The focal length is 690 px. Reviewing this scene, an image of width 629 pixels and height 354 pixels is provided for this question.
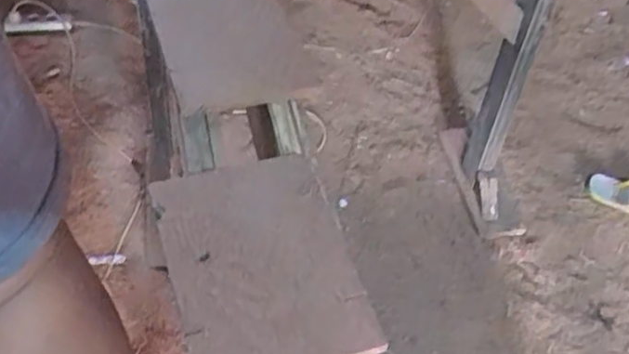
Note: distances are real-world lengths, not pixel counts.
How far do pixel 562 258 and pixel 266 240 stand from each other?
1171 millimetres

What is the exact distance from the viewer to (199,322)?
1.506 ft

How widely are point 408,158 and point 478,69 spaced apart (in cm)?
41.1

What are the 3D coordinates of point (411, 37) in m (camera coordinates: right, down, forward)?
(0.254, -0.368, 1.843)

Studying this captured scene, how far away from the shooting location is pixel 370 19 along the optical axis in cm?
198.5

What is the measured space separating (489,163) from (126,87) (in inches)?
41.55

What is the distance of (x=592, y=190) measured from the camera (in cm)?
159.4

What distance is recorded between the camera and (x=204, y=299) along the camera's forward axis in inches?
18.81

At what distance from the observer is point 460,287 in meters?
1.497

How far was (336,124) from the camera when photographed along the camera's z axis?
172.0cm

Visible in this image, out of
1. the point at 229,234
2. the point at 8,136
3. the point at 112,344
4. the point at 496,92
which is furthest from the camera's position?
the point at 496,92

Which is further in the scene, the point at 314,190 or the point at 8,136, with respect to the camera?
the point at 314,190

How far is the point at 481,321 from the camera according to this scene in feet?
4.787

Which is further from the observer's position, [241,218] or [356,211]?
[356,211]

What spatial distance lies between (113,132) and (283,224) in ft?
4.409

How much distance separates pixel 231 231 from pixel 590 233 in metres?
1.234

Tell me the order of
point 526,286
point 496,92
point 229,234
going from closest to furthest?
1. point 229,234
2. point 496,92
3. point 526,286

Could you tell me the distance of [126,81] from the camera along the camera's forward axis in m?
1.953

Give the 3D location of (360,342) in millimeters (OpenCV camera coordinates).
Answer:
(31, 111, 459)

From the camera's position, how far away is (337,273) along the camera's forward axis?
50.3 cm

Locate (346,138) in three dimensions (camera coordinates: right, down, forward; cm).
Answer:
(7.7, -9.4, 170.5)

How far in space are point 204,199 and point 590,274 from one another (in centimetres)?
118.3
